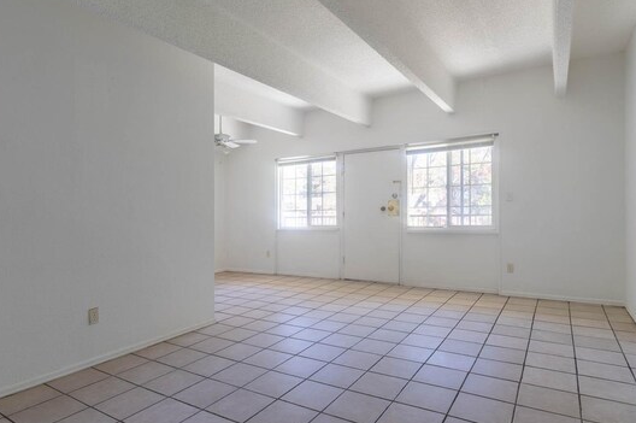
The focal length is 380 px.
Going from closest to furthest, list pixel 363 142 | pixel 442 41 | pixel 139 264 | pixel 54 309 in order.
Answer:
pixel 54 309, pixel 139 264, pixel 442 41, pixel 363 142

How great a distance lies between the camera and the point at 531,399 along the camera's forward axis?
2160 millimetres

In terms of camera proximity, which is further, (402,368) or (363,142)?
(363,142)

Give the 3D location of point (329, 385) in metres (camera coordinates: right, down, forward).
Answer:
(0.07, 1.09, 2.37)

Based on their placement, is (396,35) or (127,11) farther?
(396,35)

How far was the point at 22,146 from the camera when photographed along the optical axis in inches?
93.7

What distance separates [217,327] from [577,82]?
481 cm

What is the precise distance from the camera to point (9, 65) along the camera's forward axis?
233 centimetres

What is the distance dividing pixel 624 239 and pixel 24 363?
5608 mm

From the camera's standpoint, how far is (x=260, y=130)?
7.14 m

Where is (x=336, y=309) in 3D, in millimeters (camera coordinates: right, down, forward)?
(208, 1108, 4306)

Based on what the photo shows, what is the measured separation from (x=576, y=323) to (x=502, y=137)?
239cm

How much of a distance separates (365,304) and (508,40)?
319 cm

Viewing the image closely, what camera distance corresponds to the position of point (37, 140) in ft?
8.07

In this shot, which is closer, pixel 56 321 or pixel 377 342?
pixel 56 321

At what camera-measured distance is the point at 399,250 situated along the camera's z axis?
570cm

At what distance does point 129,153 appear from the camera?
3.03 meters

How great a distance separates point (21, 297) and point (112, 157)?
1140 millimetres

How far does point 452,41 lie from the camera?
400cm

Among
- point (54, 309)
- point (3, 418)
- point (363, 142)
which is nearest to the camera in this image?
point (3, 418)

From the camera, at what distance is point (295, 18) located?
3354 millimetres

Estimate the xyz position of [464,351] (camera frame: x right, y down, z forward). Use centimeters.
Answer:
(112, 108, 293)

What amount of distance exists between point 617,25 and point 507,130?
147 cm
